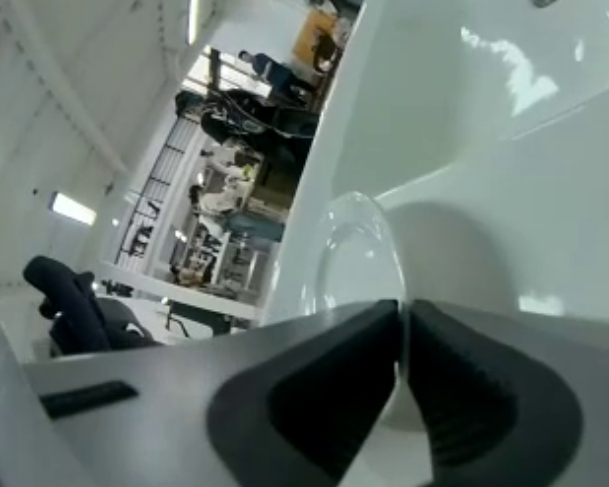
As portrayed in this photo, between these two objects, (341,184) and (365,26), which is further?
(365,26)

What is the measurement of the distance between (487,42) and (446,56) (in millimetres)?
72

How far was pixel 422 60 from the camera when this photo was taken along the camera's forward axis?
357mm

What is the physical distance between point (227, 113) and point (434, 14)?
2.363 metres

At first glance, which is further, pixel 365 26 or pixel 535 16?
pixel 365 26

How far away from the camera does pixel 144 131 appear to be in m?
4.637

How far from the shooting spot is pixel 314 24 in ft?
14.849

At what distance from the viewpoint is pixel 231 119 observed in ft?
8.128

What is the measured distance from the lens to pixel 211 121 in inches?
97.50

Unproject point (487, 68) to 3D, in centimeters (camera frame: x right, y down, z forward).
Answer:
(23.0, -22.2, 28.6)

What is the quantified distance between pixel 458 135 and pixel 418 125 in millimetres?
54

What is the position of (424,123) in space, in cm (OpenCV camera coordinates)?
(15.0, -15.2, 33.8)

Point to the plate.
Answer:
(338, 263)

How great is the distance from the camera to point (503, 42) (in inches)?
10.27

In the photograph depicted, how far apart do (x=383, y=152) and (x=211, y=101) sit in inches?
96.82

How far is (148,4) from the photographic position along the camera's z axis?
10.046 ft

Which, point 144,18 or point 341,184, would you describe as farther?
point 144,18

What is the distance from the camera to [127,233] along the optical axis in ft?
18.029
